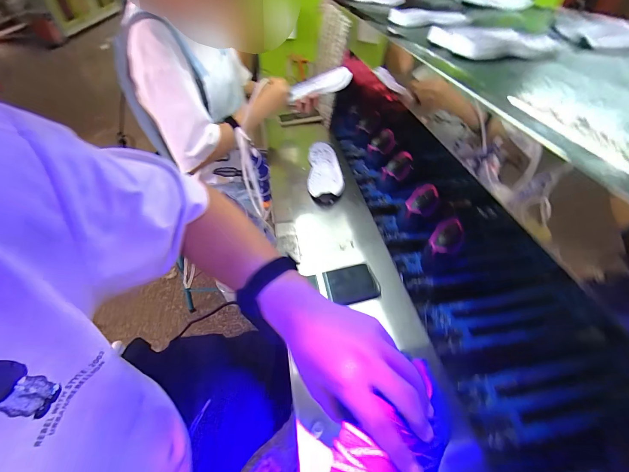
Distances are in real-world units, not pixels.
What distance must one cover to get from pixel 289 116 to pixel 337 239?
0.71 metres

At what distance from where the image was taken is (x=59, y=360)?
237 mm

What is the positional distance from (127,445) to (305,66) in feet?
4.67

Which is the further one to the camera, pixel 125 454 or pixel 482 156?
pixel 482 156

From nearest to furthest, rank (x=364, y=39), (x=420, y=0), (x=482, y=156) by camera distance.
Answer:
(x=482, y=156) < (x=364, y=39) < (x=420, y=0)

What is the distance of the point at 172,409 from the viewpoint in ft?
1.33

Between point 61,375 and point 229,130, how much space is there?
622 mm

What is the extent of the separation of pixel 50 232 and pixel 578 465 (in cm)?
69.6

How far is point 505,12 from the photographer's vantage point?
1.07 m

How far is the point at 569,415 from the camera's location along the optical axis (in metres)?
0.46

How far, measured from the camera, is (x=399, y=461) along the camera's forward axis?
0.23 metres

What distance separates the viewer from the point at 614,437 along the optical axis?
439mm

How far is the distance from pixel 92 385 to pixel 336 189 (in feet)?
2.06

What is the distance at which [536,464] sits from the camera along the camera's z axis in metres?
0.42

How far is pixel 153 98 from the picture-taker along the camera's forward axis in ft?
2.11

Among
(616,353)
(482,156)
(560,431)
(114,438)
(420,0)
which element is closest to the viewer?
(114,438)

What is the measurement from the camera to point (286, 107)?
864mm

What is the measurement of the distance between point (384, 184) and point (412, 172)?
0.724 ft

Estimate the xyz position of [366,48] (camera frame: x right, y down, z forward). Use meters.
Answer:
(0.209, -0.752, 1.146)

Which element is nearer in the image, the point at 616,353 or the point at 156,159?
the point at 156,159

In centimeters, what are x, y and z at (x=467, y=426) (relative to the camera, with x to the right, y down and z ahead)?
(23.4, 29.1, 44.2)

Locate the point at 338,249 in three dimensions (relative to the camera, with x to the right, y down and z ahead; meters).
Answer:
(0.056, 0.030, 0.661)

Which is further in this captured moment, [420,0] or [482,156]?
[420,0]
